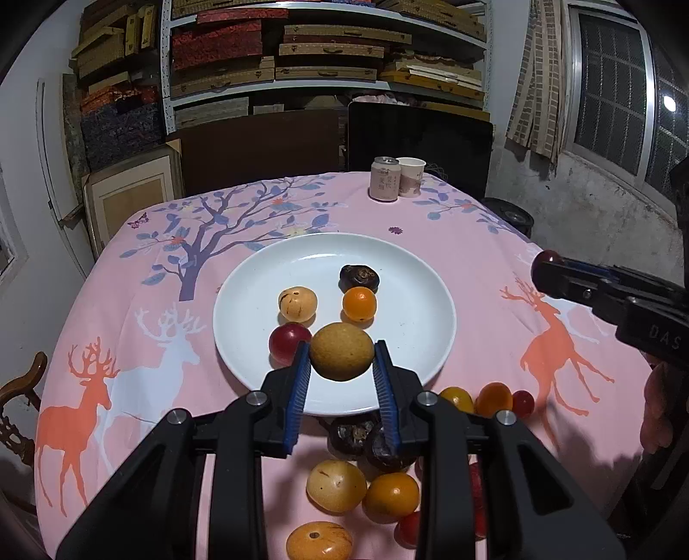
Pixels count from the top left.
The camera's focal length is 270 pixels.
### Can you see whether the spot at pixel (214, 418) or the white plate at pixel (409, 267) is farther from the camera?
the white plate at pixel (409, 267)

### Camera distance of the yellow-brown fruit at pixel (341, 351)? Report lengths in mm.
about 109 millimeters

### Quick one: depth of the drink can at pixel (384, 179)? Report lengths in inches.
about 20.6 inches

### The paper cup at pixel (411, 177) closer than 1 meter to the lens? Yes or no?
yes

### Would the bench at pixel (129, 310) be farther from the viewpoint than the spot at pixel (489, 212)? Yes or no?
no

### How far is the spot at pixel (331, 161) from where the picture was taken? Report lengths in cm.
about 131.1 centimeters

